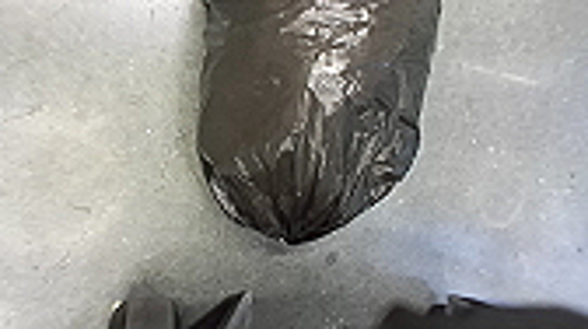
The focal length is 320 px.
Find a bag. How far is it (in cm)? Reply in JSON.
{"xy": [316, 124], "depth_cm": 27.6}
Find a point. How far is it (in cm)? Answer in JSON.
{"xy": [292, 229], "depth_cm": 36.0}
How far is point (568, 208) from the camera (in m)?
0.898
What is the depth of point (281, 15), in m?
0.270
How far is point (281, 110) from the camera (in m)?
0.273
